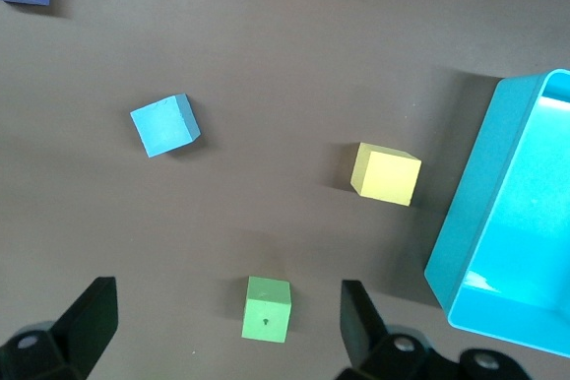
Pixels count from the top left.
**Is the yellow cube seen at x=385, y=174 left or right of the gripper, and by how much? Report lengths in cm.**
Best guess: 16.9 cm to the right.

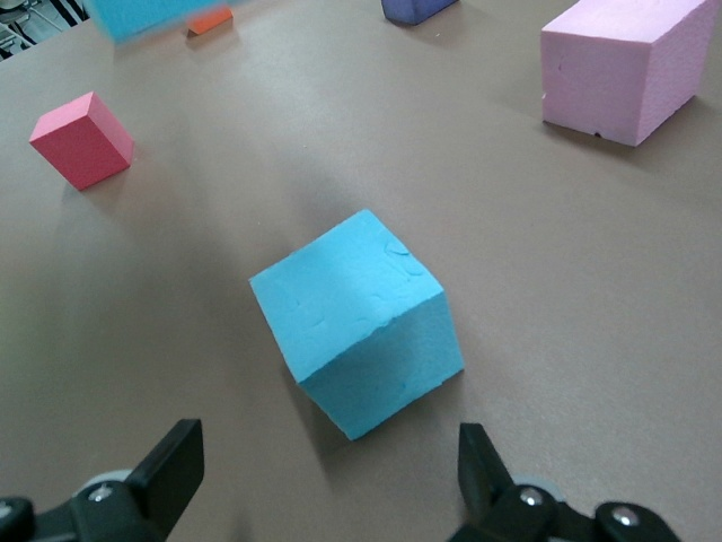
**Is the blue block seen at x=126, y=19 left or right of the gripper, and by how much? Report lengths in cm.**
Best guess: 11.5 cm to the left.

